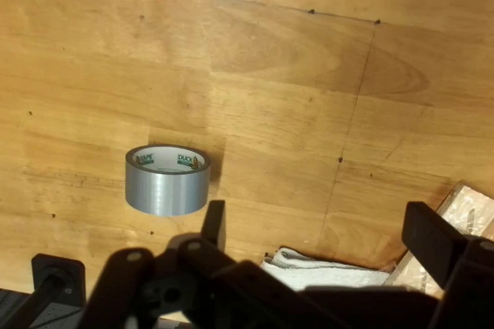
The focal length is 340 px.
<question>need width of the grey masking tape
(Unit: m)</question>
<answer>0.086 m.</answer>
<question>What depth does the camera see the grey masking tape at? (Unit: m)</question>
<answer>0.338 m.</answer>
